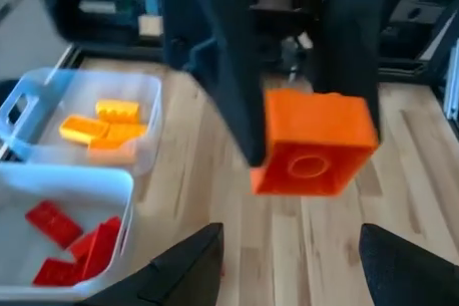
### how far ahead of the gripper tips is the red-block bin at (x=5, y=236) along its axis
Answer in millimeters. Number only.
247

### How far should the hand move laterally to line up with the red-block bin in millimeters? Number only. Count right as positive.
-330

### sideways + vertical offset from gripper axis to the block
Answer in millimeters. Number only. Positive means right and up.
(4, 34)

